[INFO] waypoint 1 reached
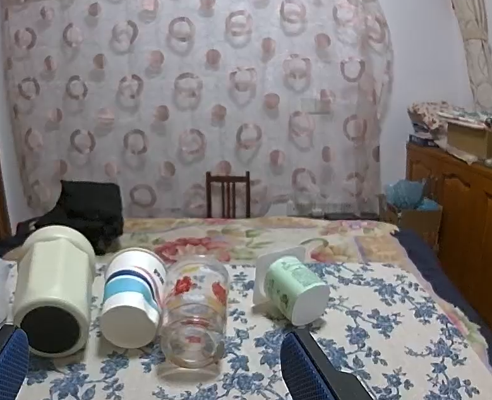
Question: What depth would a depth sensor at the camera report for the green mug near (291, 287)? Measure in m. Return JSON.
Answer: {"value_m": 0.36}

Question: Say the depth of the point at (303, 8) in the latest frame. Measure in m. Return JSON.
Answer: {"value_m": 1.97}

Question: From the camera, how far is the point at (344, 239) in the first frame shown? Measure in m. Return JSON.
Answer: {"value_m": 1.31}

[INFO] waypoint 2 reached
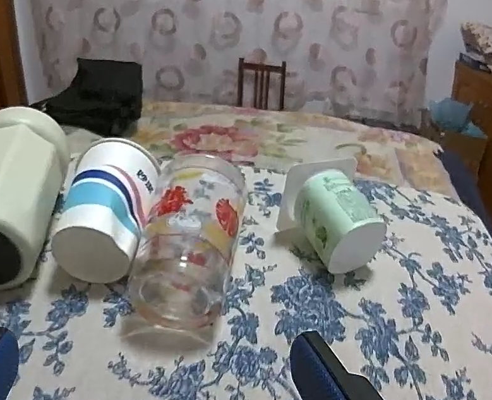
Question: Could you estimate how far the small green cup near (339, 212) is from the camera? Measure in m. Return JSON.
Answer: {"value_m": 0.25}

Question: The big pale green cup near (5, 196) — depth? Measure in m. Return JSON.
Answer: {"value_m": 0.20}

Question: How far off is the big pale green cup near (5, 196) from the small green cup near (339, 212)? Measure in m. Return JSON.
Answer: {"value_m": 0.21}

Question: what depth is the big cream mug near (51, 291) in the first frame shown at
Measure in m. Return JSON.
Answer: {"value_m": 0.29}

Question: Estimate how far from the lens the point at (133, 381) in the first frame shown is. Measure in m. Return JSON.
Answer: {"value_m": 0.28}

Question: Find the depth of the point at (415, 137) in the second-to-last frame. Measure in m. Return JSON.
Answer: {"value_m": 2.12}

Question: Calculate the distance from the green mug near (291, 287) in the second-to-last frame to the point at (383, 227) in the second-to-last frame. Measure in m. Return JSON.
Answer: {"value_m": 1.17}

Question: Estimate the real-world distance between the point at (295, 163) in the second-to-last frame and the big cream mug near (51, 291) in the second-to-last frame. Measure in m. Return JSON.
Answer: {"value_m": 1.95}

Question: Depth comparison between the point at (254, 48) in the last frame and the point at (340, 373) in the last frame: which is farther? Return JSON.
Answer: {"value": "point at (254, 48) in the last frame"}

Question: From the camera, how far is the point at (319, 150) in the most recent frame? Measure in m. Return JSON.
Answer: {"value_m": 1.12}

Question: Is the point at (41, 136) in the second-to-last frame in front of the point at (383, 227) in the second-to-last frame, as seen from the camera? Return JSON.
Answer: {"value": false}

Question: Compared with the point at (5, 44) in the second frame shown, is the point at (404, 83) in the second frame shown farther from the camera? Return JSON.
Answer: {"value": true}

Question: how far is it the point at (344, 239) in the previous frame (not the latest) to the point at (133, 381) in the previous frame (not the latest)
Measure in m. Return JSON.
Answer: {"value_m": 1.12}

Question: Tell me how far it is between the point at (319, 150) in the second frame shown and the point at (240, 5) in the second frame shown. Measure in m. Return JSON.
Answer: {"value_m": 1.09}

